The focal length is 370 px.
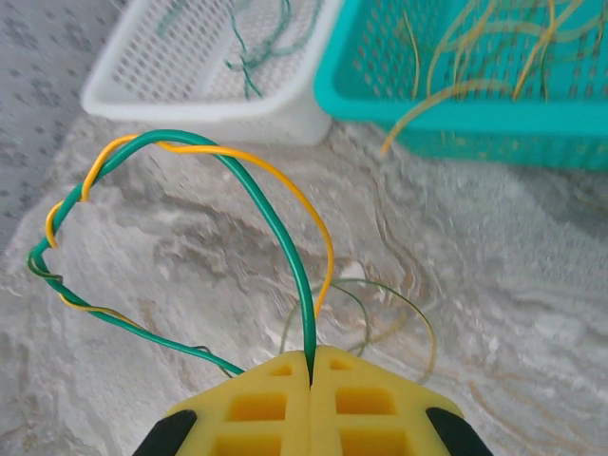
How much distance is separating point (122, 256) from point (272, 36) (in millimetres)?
303

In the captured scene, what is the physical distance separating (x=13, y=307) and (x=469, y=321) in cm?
53.0

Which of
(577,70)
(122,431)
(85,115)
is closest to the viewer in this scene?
(577,70)

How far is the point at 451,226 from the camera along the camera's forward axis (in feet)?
0.87

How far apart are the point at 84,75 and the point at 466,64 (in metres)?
0.64

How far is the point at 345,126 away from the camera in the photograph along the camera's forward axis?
1.118 feet

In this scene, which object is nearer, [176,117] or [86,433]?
[176,117]

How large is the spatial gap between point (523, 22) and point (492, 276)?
211mm

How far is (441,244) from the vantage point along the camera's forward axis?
26.4cm

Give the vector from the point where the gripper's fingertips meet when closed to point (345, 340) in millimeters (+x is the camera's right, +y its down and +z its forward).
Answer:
(28, 46, 175)

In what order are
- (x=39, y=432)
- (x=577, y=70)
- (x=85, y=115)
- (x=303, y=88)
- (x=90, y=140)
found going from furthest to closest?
(x=85, y=115), (x=90, y=140), (x=39, y=432), (x=577, y=70), (x=303, y=88)

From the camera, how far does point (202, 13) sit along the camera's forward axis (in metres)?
0.44

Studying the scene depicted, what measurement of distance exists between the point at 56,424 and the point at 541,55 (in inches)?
21.14

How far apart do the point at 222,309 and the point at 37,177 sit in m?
0.49

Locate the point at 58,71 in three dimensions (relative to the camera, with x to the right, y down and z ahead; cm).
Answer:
(-41.3, -26.2, 61.4)

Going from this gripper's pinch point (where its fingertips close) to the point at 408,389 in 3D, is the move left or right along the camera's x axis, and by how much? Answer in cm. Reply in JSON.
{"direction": "right", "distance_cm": 1.8}

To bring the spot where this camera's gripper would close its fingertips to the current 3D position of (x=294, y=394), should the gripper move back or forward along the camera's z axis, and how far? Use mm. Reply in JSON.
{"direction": "back", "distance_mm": 24}

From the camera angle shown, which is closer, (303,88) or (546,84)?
(303,88)

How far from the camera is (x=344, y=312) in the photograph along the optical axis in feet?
0.91

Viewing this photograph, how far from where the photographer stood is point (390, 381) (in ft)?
0.24

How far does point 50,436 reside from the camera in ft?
1.18

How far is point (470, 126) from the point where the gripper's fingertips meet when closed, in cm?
14.0

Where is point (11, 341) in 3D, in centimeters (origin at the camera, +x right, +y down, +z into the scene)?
(-35.3, 13.6, 44.2)

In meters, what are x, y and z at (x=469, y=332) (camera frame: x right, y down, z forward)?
(0.105, 0.067, 0.235)

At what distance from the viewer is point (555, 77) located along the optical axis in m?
0.27

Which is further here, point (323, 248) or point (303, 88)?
point (323, 248)

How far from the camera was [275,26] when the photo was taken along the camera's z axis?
433 millimetres
